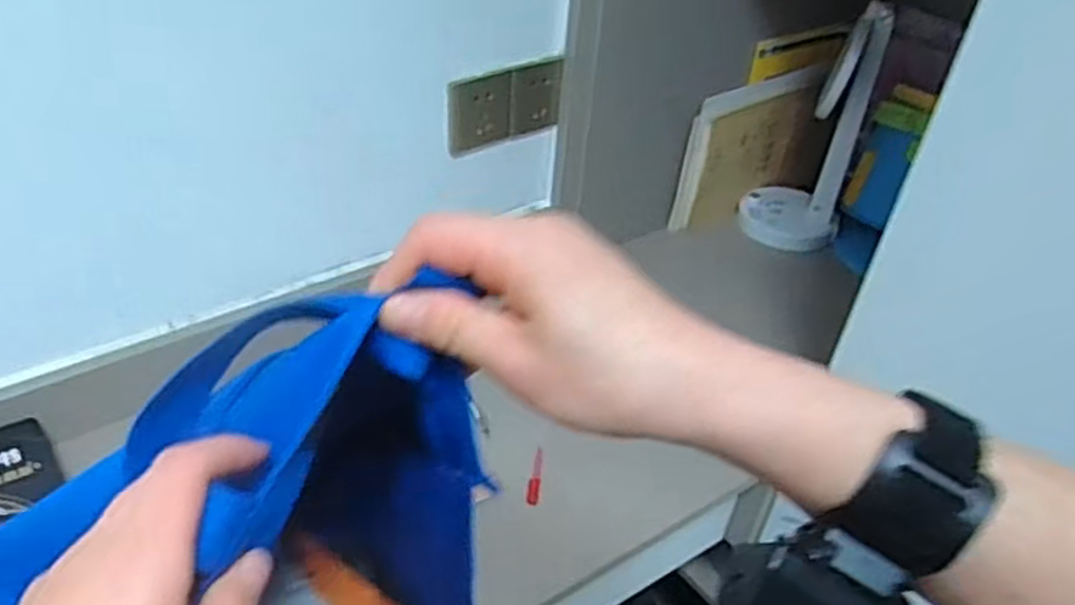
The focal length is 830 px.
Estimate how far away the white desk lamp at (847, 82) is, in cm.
118.6
